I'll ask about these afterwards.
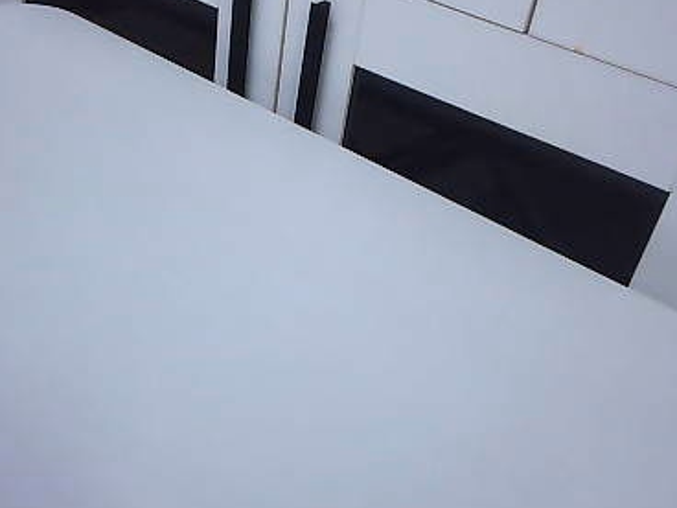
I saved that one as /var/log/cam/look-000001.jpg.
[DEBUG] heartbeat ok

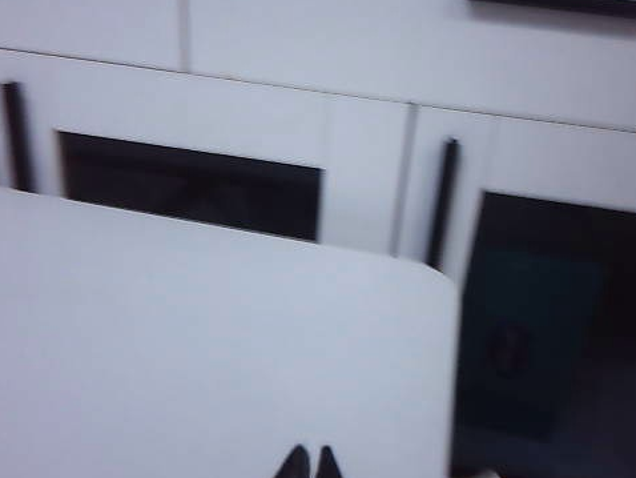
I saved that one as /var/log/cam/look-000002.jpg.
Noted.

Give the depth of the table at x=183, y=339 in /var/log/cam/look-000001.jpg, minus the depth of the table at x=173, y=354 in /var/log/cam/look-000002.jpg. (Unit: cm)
7.6cm.
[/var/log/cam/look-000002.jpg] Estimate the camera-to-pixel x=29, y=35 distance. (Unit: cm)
54.7cm.
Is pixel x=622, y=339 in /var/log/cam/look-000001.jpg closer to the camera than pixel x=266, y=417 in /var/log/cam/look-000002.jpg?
No.
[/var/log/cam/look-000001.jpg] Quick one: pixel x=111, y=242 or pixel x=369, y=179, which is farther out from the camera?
Pixel x=369, y=179.
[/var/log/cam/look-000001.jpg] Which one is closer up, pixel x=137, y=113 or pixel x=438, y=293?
Pixel x=438, y=293.
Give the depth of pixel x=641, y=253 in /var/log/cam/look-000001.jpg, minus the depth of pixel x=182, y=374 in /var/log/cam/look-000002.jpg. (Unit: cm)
24.1cm.
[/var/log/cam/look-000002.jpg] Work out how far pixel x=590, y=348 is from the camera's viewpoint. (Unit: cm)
57.8cm.
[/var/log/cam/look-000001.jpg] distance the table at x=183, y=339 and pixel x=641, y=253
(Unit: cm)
33.8cm.
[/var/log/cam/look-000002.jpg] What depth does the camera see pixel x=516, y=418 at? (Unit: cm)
63.7cm.
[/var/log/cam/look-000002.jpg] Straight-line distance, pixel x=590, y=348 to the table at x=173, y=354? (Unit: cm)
40.7cm.
